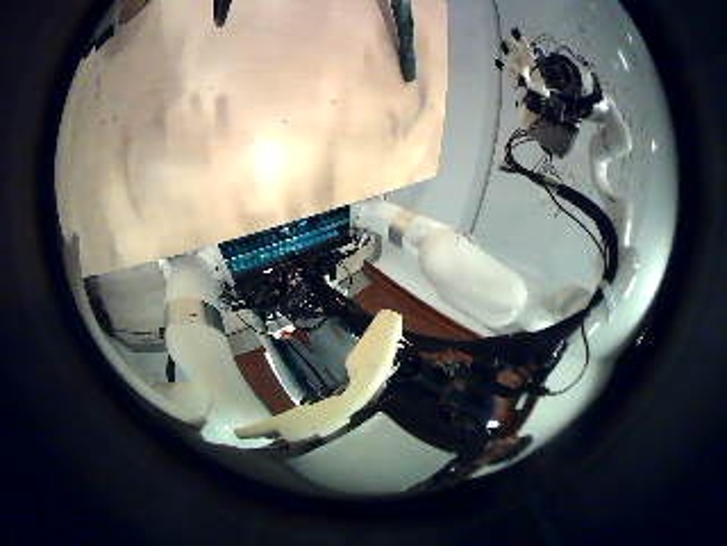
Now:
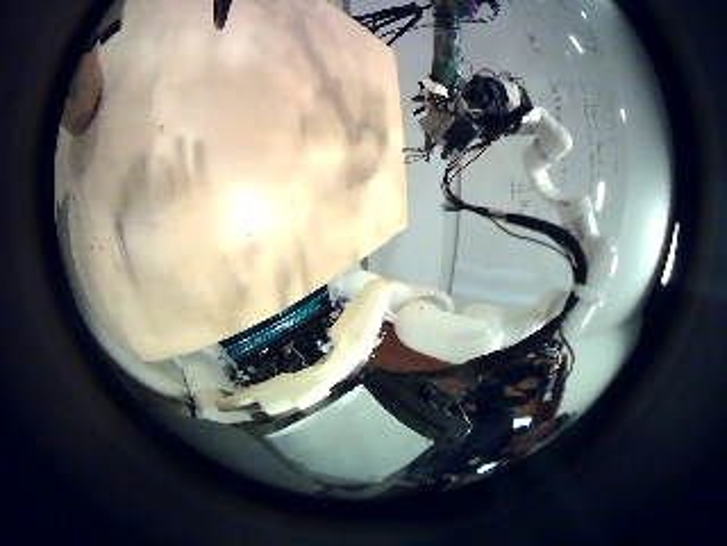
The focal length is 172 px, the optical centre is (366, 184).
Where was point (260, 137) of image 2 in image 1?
[315, 33]
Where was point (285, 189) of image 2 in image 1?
[330, 88]
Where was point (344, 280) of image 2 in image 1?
[367, 206]
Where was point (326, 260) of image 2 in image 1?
[356, 181]
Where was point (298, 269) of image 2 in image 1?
[327, 177]
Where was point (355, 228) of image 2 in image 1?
[389, 156]
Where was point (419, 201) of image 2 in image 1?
[449, 164]
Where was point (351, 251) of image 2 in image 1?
[381, 179]
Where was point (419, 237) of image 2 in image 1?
[441, 202]
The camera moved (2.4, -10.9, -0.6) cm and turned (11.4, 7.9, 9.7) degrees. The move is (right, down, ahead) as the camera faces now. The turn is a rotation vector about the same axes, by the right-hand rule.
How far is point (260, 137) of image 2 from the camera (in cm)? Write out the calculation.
Match in image 1: (315, 33)
Lens distortion: too large to triangulate
Depth ≈ 26.1 cm
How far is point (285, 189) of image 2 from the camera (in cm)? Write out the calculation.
Match in image 1: (330, 88)
Lens distortion: too large to triangulate
Depth ≈ 30.3 cm
